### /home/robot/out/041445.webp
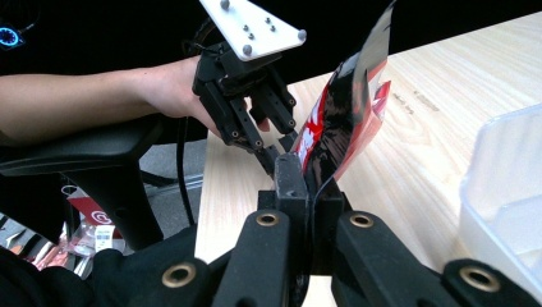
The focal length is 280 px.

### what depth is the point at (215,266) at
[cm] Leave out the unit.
6.2

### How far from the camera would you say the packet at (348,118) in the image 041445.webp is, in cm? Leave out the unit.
8.0

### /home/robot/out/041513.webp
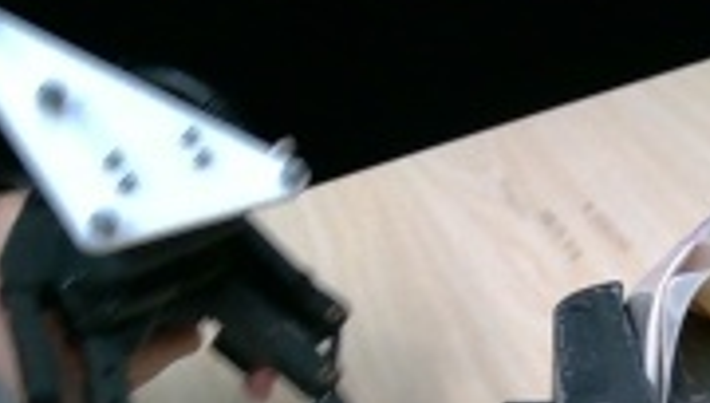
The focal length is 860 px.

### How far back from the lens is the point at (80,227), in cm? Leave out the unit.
23.7

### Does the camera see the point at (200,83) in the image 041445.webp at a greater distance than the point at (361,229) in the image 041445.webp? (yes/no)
Yes.

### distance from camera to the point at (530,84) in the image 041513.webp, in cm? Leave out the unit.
106.2

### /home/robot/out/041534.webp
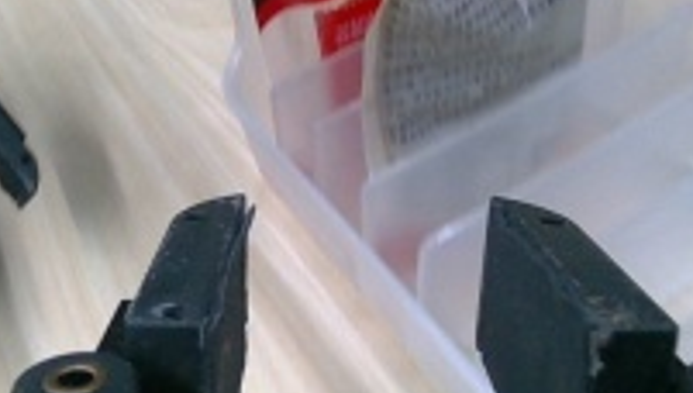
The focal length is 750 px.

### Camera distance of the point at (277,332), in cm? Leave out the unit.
24.6

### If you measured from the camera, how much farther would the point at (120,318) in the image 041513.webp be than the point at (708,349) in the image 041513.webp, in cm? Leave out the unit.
19.8

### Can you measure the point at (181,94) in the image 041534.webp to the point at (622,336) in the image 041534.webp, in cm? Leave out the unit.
28.3

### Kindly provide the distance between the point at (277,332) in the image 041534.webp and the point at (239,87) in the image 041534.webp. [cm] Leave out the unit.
8.3

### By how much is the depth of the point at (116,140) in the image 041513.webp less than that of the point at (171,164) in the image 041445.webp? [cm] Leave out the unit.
121.2

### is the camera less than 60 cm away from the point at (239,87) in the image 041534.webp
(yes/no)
Yes.

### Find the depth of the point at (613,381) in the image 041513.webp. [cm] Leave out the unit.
7.8

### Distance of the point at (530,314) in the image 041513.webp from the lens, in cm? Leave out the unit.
41.7

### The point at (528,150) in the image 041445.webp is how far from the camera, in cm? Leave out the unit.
18.1

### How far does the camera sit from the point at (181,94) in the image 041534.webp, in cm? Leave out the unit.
32.9

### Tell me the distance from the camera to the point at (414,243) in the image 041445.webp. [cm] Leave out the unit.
21.6

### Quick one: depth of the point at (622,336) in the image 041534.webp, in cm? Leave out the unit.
7.0

